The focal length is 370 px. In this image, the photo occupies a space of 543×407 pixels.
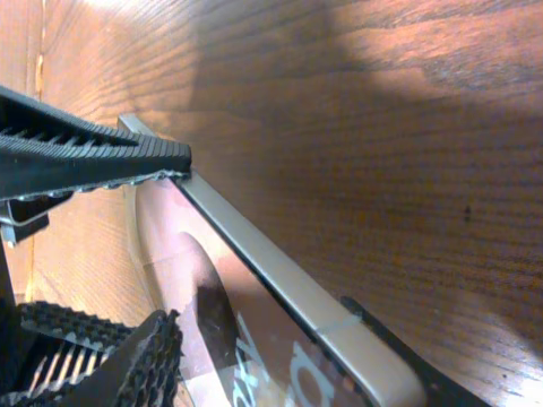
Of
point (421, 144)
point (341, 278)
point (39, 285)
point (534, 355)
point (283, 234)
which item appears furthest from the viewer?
point (39, 285)

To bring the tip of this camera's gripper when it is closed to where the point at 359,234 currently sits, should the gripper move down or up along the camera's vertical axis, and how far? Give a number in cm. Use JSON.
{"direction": "up", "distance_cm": 2.3}

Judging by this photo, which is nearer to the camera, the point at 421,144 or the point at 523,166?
the point at 523,166

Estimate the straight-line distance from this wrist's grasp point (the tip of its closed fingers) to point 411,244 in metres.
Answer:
0.06

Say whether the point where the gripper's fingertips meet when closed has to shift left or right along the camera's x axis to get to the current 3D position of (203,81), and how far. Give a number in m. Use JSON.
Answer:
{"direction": "left", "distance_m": 0.034}

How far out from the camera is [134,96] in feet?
1.00

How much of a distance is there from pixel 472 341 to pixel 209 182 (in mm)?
150

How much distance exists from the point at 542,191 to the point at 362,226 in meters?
0.05

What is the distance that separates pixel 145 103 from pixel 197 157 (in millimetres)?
99

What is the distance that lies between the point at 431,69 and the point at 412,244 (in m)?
0.06

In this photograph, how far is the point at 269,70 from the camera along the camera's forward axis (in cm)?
17.7

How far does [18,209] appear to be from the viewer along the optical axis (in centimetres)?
15.5

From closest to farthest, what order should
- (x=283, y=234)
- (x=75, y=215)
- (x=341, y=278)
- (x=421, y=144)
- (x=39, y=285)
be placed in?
1. (x=421, y=144)
2. (x=341, y=278)
3. (x=283, y=234)
4. (x=75, y=215)
5. (x=39, y=285)

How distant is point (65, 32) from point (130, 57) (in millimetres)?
305

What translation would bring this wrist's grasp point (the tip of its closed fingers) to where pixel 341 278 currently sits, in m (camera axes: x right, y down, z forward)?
(0.035, -0.006, 0.048)

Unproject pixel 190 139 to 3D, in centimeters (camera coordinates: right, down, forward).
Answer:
(-5.2, -4.1, 23.2)

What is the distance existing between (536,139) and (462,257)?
0.120ft

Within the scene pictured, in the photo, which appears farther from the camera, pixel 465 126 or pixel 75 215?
pixel 75 215

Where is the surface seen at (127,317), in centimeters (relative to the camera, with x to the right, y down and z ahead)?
(-12.0, 9.5, 29.6)

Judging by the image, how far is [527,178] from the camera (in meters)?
0.10

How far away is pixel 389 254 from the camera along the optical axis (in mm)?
129

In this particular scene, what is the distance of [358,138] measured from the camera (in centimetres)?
13.9

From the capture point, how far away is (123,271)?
0.31 meters

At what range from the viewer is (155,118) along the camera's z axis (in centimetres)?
27.2

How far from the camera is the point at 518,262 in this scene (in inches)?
4.01

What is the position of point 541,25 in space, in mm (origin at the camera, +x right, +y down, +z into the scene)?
(69, -46, 100)

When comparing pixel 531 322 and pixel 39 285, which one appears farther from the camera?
pixel 39 285
